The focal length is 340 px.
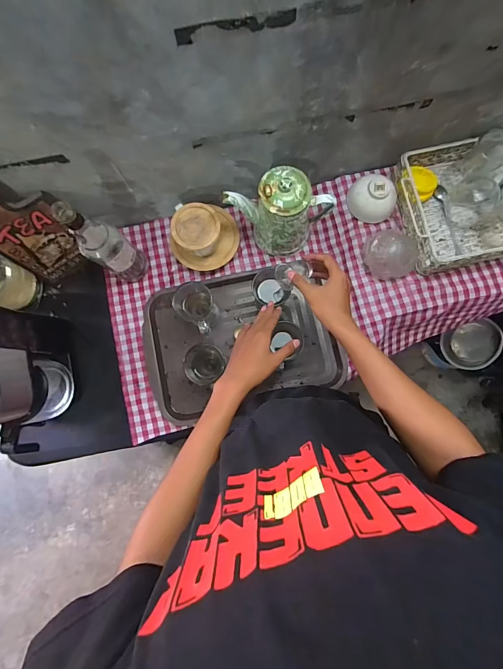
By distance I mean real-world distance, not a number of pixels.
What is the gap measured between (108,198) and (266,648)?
0.734 meters

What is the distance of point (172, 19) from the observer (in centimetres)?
36.9

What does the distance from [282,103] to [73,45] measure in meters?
0.291

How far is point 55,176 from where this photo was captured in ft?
1.970

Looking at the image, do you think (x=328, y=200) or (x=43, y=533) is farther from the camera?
(x=43, y=533)

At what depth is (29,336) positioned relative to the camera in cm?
76.7

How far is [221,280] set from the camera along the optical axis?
783 mm

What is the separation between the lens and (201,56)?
0.417m

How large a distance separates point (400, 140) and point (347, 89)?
0.220 meters

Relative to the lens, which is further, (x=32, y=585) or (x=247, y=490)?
(x=32, y=585)

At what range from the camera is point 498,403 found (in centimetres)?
137.6

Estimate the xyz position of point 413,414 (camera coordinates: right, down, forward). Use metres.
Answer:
(0.205, 0.100, 0.423)

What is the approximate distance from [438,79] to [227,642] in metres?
0.752

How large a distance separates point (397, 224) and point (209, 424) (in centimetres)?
61.8

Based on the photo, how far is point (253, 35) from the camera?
39.9 cm

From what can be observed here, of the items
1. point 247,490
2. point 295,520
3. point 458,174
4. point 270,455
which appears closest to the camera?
point 295,520

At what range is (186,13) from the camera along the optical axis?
0.364 metres

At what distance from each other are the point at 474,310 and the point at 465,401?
0.849 meters

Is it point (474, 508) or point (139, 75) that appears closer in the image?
point (474, 508)

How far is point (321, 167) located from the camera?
2.362ft

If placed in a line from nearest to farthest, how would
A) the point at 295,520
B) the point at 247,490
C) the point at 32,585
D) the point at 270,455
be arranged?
the point at 295,520 < the point at 247,490 < the point at 270,455 < the point at 32,585

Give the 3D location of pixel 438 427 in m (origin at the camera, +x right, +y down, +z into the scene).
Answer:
(0.225, 0.110, 0.401)

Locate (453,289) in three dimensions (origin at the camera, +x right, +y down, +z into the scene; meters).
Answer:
(0.444, -0.100, 0.717)
